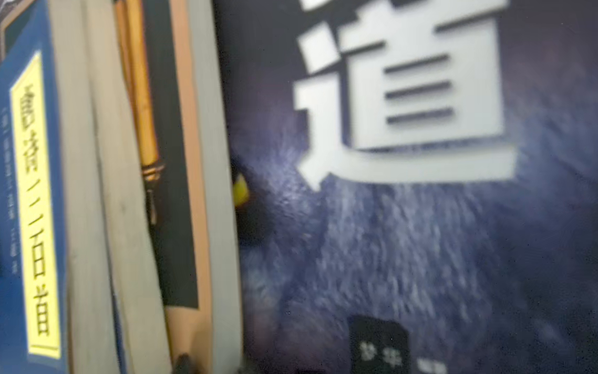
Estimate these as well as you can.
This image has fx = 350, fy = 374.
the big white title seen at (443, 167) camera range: 89 millimetres
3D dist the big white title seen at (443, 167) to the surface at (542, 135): 17 millimetres
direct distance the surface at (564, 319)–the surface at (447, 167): 32 millimetres
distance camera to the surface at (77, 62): 99 millimetres
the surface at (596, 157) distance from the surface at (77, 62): 127 millimetres
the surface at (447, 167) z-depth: 88 millimetres
